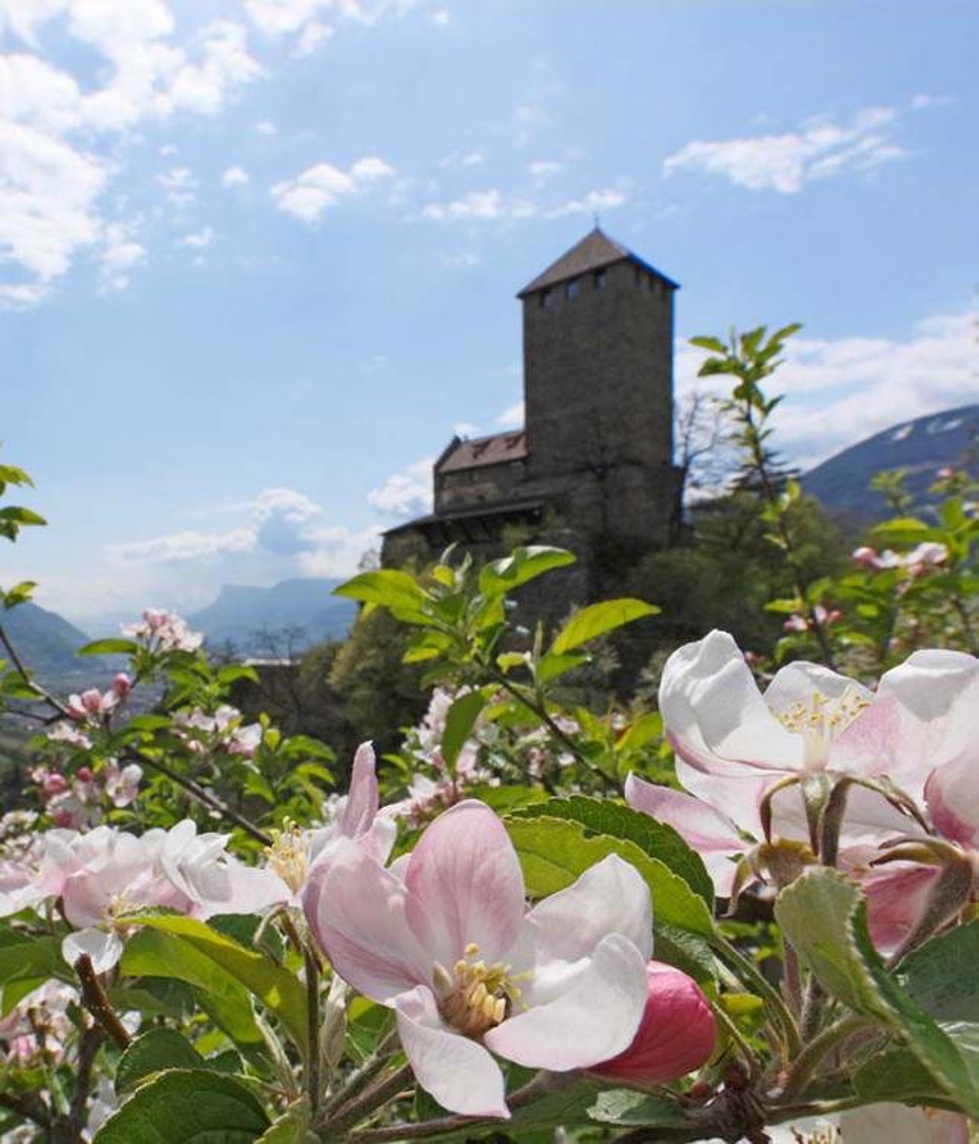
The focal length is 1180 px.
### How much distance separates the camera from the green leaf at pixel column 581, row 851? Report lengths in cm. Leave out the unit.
15.9

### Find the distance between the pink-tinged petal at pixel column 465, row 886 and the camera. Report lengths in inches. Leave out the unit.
6.3

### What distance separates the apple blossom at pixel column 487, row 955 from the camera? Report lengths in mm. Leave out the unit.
159

